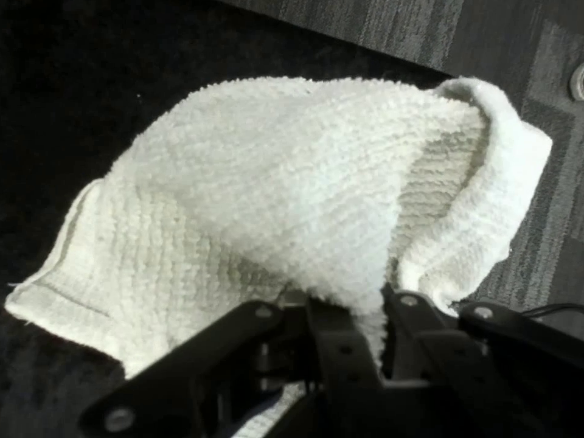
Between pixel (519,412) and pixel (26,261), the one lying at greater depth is pixel (26,261).
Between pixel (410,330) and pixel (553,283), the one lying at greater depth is pixel (553,283).
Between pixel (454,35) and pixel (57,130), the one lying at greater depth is pixel (454,35).
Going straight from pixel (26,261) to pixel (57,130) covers 0.06 m.
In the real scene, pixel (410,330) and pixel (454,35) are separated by 1.22 m, point to point.
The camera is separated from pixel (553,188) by 1.24 m.
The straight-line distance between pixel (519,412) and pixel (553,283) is 1.35 m.
